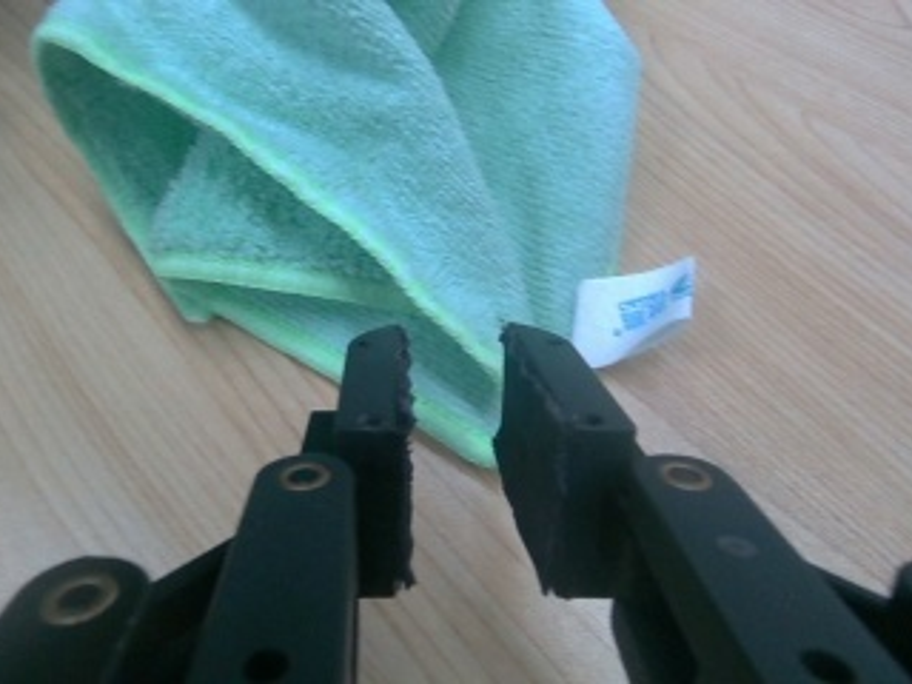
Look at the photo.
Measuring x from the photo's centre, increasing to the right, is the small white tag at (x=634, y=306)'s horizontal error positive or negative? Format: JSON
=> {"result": "positive"}
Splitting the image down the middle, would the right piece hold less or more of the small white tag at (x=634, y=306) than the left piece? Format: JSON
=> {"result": "more"}
